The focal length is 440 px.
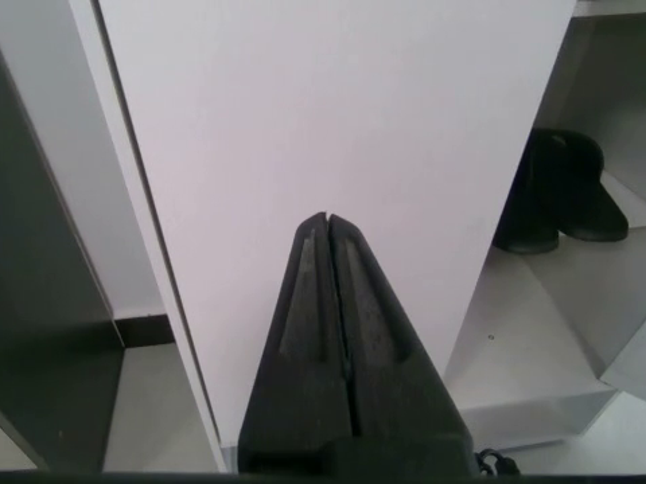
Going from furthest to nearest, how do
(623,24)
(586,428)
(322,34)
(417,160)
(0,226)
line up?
(586,428) > (623,24) > (0,226) > (417,160) > (322,34)

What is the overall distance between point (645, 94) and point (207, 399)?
58.7cm

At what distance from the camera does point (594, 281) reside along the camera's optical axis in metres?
0.595

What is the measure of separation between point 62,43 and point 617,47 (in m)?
0.644

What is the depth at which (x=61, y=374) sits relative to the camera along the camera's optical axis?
533 millimetres

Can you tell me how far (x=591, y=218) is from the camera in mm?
467

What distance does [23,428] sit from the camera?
0.440 meters

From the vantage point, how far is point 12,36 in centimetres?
45.4

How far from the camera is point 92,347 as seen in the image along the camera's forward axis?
0.639 metres

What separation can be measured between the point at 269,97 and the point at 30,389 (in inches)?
17.29

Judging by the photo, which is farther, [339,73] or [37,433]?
[37,433]

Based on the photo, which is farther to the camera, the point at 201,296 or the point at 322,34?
the point at 201,296

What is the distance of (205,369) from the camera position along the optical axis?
1.374ft

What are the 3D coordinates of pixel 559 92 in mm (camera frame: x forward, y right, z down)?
(625, 326, -208)

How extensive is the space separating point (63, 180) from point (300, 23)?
1.565 ft

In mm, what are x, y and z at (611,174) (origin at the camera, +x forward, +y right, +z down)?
(558, 354, -83)

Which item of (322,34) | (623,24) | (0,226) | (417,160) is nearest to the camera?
(322,34)

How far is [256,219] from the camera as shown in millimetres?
312

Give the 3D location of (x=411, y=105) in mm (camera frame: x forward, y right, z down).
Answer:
(277, 55, -85)

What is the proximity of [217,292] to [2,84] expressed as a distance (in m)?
0.365

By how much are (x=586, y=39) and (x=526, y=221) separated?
11.75 inches

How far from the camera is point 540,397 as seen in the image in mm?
575

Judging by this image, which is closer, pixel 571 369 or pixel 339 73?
pixel 339 73
